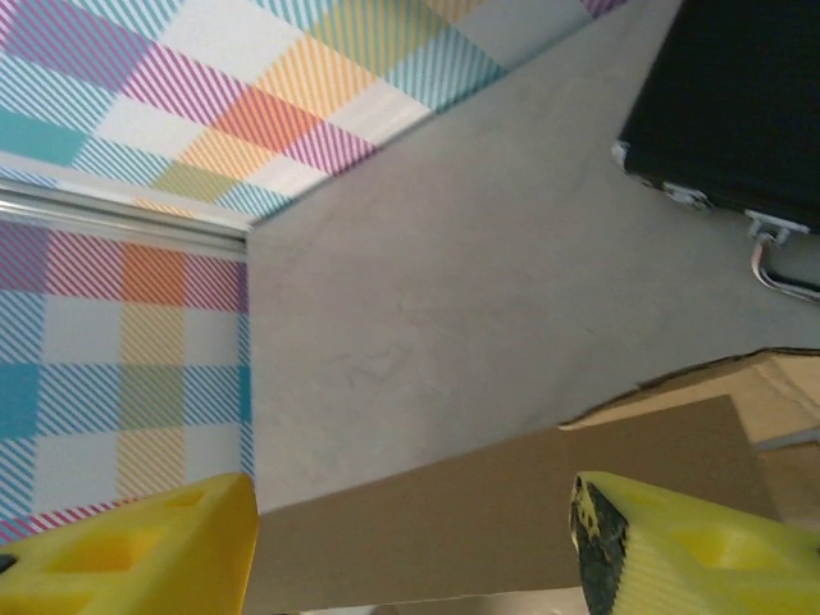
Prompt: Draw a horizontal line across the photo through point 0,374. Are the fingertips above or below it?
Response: The fingertips appear below point 0,374 in the photo.

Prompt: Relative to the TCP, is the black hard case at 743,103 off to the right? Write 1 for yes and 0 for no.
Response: 1

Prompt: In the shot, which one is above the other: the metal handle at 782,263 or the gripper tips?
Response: The metal handle at 782,263 appears above the gripper tips in the shot.

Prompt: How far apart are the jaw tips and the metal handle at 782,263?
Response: Around 12.9 in to the metal handle at 782,263.

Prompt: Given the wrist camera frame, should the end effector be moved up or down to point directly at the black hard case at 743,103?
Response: The answer is up.

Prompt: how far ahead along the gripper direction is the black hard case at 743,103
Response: Roughly 9.2 in ahead of the tips.

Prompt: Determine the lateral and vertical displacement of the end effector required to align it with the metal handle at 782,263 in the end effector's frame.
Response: It's 9.2 in to the right and 1.5 in down.

